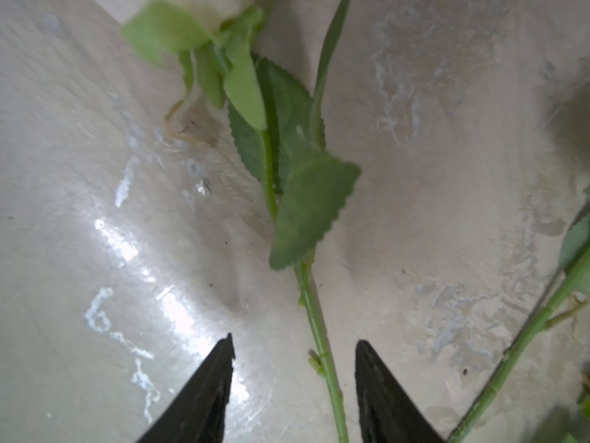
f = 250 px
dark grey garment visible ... Nope.
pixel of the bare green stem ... x=318, y=338
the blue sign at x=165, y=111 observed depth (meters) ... Not in this picture.
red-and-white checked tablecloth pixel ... Red-and-white checked tablecloth not visible.
